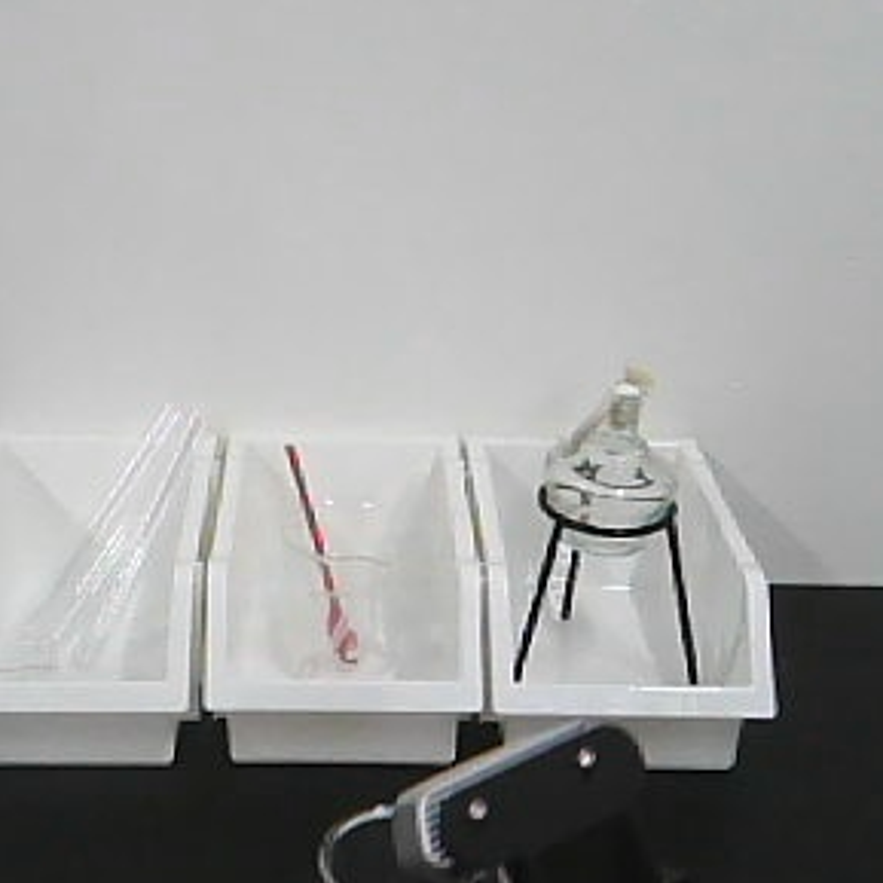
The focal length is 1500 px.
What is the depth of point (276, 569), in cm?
103.3
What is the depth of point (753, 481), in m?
1.017
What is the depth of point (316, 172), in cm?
93.8
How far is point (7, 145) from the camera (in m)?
0.928
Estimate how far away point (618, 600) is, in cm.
102.7
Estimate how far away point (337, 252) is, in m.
0.961
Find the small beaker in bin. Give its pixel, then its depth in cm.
(310, 646), 96.9 cm
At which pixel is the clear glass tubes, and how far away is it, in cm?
(123, 548), 100.3 cm
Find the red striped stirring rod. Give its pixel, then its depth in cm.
(346, 640), 96.0 cm
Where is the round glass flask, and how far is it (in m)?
(603, 478), 0.898 m
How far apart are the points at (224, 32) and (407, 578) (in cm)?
37.7
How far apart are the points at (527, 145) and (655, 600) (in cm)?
31.9
